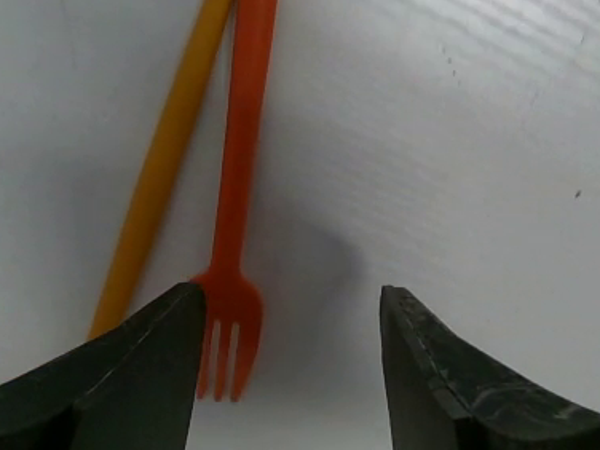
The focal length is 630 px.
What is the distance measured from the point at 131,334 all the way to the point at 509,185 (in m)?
0.104

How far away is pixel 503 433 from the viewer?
0.188 ft

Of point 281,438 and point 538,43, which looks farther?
point 281,438

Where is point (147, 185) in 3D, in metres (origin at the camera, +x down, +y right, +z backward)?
(-0.010, -0.038, -0.159)

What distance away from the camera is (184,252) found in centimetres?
16.9

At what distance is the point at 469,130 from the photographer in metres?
0.157

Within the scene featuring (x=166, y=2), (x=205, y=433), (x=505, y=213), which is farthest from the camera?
(x=205, y=433)

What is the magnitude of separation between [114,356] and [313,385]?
0.322ft

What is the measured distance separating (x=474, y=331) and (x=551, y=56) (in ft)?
0.256

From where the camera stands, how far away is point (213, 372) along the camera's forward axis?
0.184 metres

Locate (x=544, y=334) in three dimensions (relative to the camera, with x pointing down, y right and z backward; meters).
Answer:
(0.032, 0.071, -0.181)

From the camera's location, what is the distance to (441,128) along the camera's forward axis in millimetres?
157

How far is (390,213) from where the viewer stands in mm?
166

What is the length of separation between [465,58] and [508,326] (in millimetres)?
78

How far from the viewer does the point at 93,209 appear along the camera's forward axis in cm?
16.4

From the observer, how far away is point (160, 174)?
15.8 centimetres

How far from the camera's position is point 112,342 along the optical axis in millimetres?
105

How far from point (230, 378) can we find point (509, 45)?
0.119 meters

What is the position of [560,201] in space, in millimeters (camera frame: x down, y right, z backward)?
(-6, 69, -165)

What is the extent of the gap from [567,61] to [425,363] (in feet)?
0.311

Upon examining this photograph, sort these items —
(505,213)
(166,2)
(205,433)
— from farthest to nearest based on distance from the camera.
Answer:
(205,433)
(505,213)
(166,2)

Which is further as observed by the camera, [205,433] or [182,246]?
[205,433]
